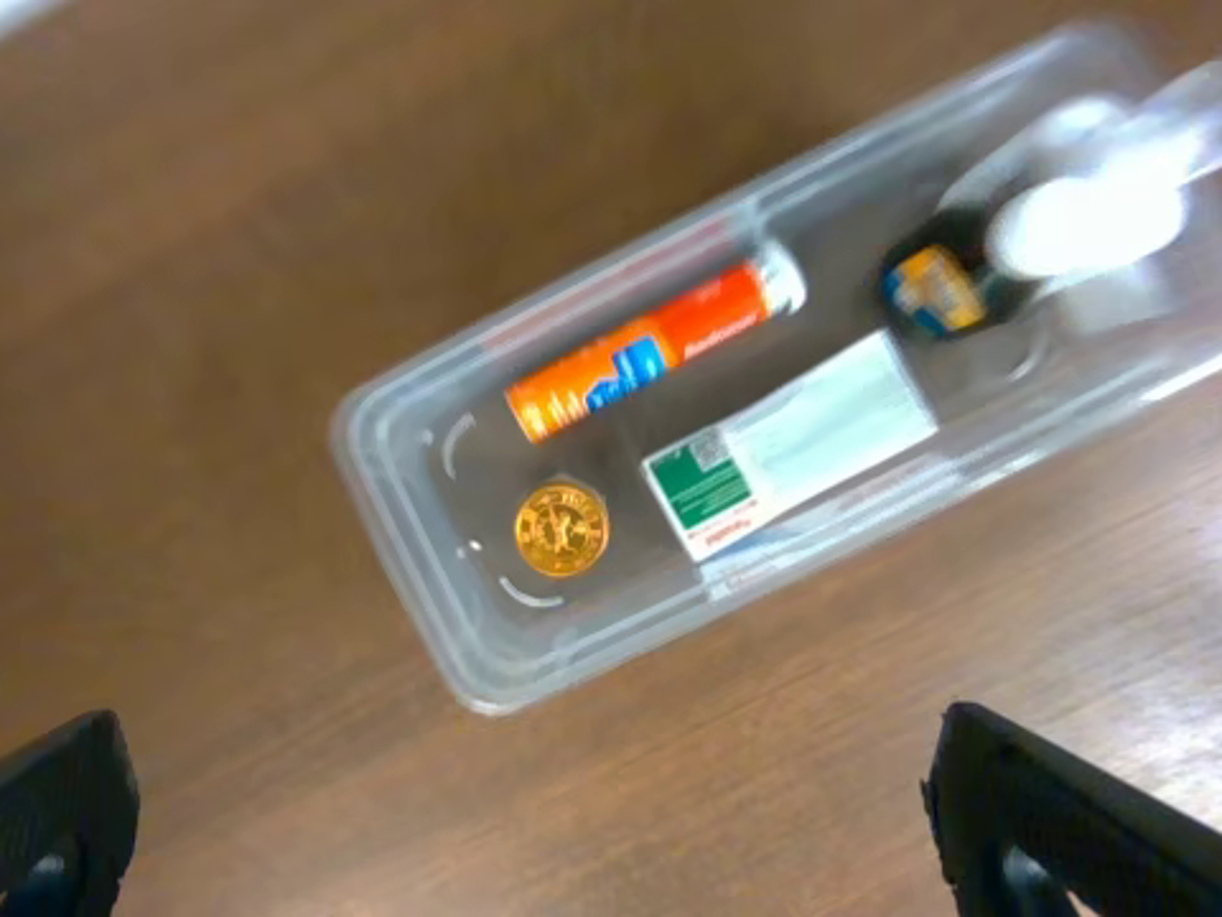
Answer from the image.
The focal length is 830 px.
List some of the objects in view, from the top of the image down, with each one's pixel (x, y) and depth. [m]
- small dark bottle: [938, 281], 0.341 m
- orange tube: [658, 342], 0.373 m
- white green box: [859, 408], 0.368 m
- gold coin: [561, 531], 0.358 m

